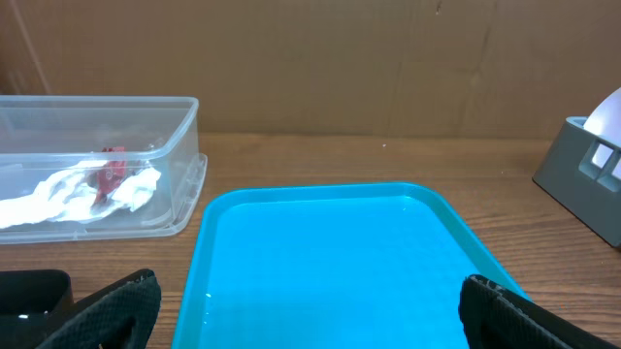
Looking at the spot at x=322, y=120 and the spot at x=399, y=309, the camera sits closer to the spot at x=399, y=309.
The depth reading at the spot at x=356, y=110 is 600 mm.
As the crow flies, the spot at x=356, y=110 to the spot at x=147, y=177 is 397 mm.
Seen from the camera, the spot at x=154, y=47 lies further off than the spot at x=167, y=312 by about 262 mm.
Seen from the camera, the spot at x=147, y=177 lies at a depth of 321 mm.
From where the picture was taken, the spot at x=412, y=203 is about 424 mm away.
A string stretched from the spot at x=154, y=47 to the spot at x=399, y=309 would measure 547 mm.
